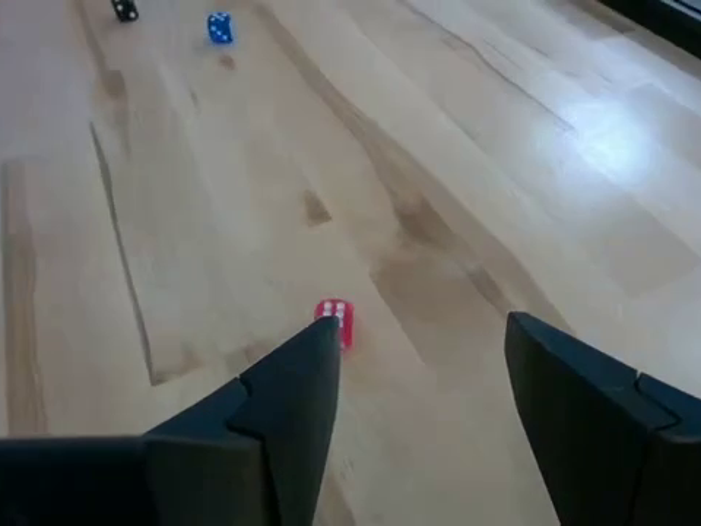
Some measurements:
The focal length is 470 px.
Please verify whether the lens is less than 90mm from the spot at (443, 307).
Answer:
No
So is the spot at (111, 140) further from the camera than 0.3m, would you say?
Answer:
No
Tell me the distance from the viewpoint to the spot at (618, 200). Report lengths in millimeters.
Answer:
The depth is 216mm.
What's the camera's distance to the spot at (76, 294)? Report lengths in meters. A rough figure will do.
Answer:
Looks like 0.19m.
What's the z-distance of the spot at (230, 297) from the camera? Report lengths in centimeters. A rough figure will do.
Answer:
I'd estimate 19cm.
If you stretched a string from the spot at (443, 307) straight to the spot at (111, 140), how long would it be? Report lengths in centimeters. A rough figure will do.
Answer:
I get 19cm.
